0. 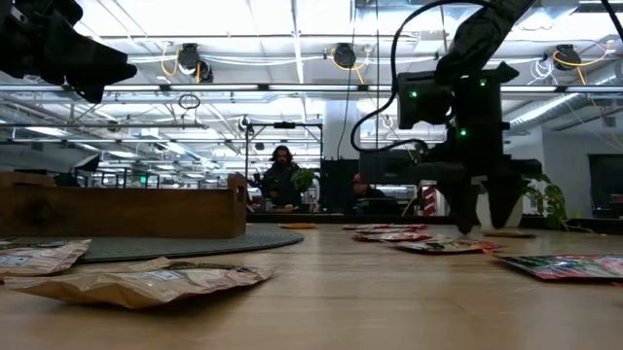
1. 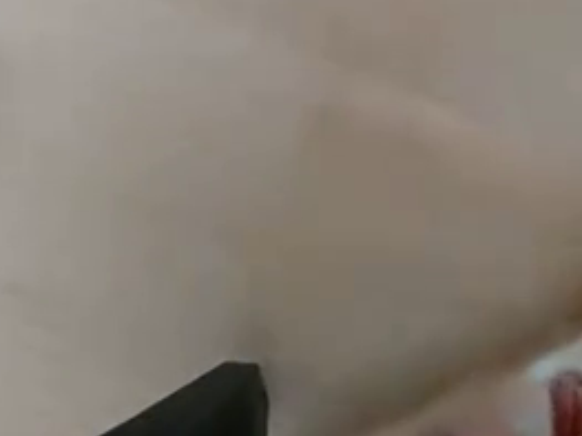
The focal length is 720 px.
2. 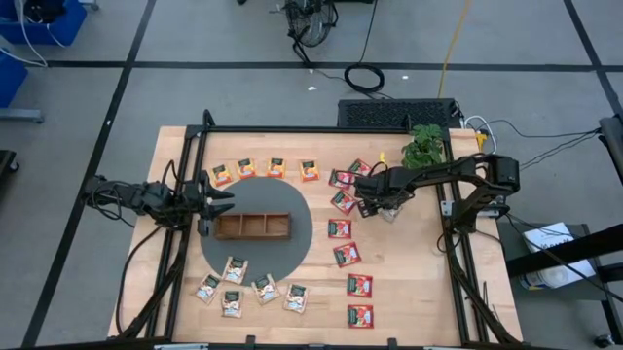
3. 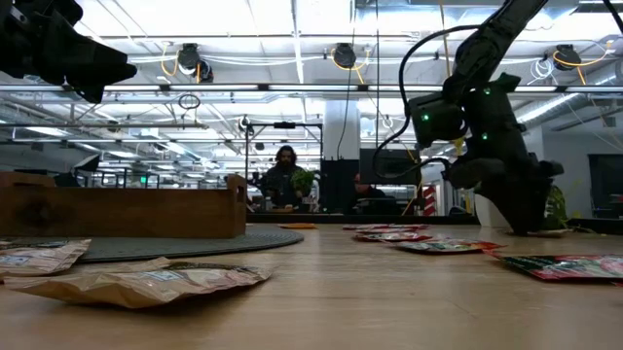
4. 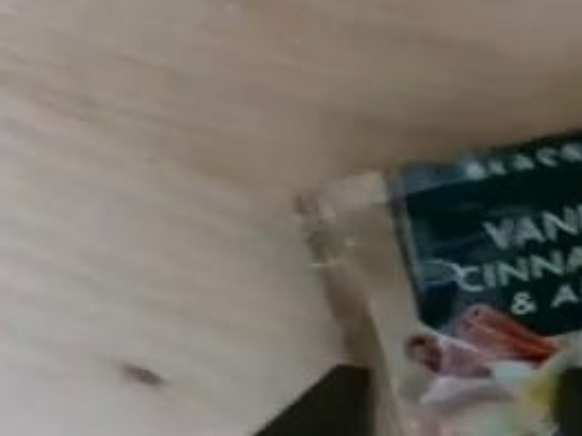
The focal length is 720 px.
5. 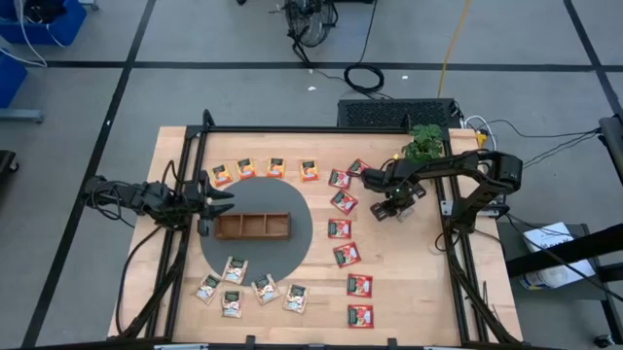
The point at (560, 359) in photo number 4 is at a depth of 3.8 inches.
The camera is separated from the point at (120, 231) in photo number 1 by 3.8 inches.
